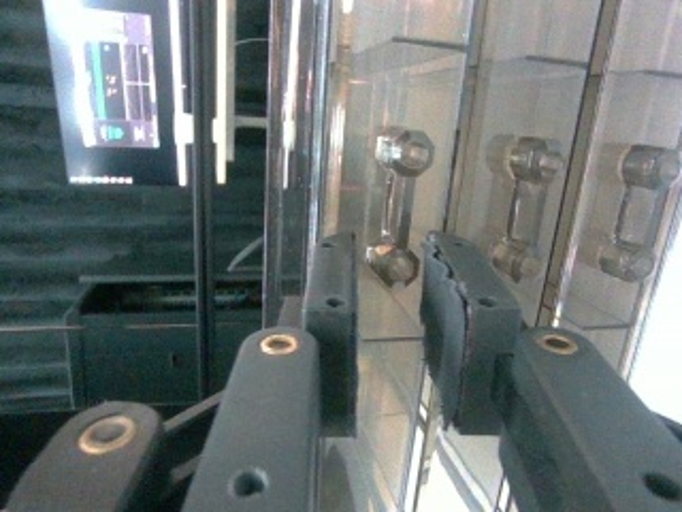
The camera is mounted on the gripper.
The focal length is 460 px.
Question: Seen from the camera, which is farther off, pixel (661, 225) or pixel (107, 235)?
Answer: pixel (107, 235)

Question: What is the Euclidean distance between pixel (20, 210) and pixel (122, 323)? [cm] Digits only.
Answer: 89.6

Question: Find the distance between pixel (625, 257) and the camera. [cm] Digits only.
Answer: 12.6

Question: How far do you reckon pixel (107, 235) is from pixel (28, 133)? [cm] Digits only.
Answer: 44.2

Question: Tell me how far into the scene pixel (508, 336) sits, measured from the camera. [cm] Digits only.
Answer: 7.3

